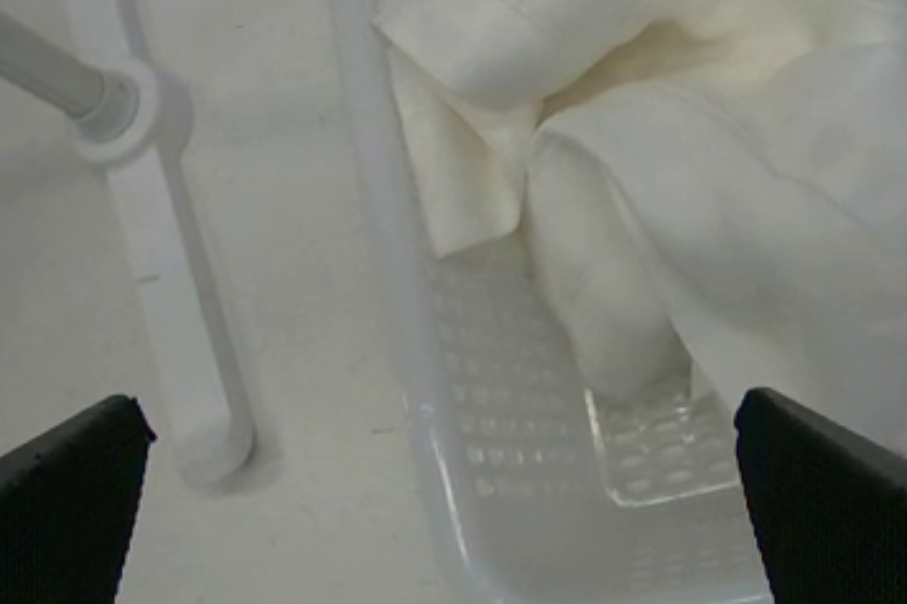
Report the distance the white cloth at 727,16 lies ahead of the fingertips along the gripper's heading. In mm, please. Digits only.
191
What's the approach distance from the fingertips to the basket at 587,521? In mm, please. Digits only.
77
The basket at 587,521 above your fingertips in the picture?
no
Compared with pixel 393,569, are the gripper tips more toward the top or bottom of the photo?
top
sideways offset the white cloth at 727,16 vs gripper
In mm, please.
92 right
